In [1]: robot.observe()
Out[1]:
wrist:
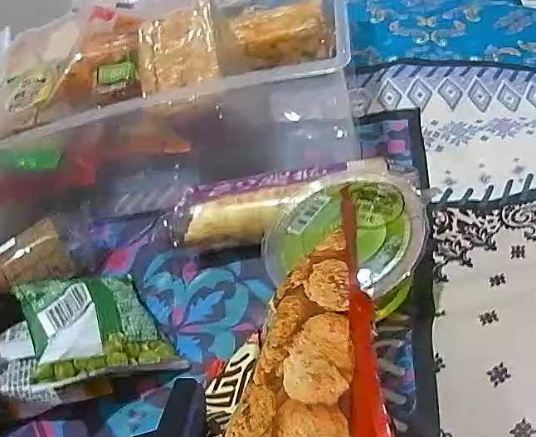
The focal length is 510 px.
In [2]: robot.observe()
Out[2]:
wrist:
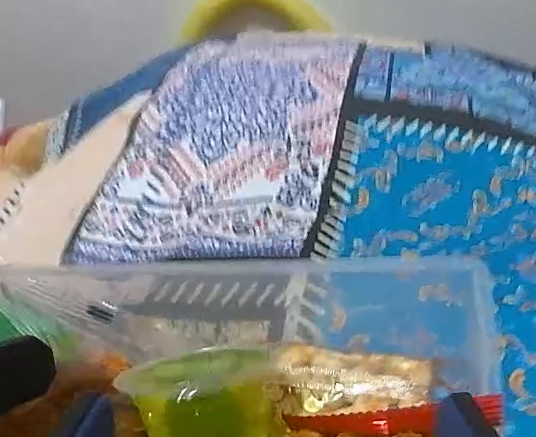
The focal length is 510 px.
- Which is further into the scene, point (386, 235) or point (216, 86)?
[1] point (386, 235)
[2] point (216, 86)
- [2] point (216, 86)
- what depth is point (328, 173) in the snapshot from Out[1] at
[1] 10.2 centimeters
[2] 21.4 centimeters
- [2] 21.4 centimeters
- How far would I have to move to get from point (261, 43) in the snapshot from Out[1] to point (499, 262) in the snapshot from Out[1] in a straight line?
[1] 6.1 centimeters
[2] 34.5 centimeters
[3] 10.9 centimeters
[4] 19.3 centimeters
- [4] 19.3 centimeters
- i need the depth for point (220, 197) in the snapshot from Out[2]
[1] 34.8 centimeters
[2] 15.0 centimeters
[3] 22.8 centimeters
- [1] 34.8 centimeters
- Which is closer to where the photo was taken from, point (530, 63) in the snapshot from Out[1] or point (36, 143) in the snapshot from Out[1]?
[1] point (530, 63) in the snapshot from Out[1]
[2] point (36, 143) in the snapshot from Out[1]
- [2] point (36, 143) in the snapshot from Out[1]
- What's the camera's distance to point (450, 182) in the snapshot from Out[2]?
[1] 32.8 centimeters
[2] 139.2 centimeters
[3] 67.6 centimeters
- [1] 32.8 centimeters
